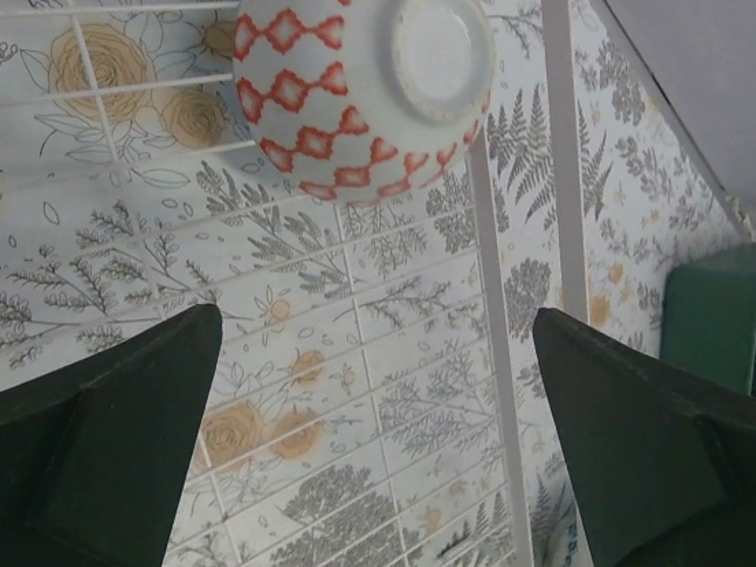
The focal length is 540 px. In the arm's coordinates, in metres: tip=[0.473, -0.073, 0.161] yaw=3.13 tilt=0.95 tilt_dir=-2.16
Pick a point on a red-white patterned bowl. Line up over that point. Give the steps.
Red-white patterned bowl: at (366, 52)
Going straight down, the gripper lands at: (208, 264)
Gap right in the image ≈ 0.023 m
Gap up in the image ≈ 0.081 m
Image right, in the arm's axes = (cos(yaw), sin(yaw)) = (cos(3.13), sin(3.13)) = (-1.000, 0.012)
Image up, in the arm's axes = (-sin(yaw), cos(yaw)) = (-0.012, -1.000)
Move = gap right × image right + gap up × image up = 0.023 × (-1.000, 0.012) + 0.081 × (-0.012, -1.000) = (-0.024, -0.081) m
New position = tip + move = (0.473, -0.073) + (-0.024, -0.081) = (0.449, -0.154) m
Distance to move = √((-0.024)² + (-0.081)²) = 0.084 m
Lined up before moving (within 0.02 m)? 0.084 ≥ 0.02, so no
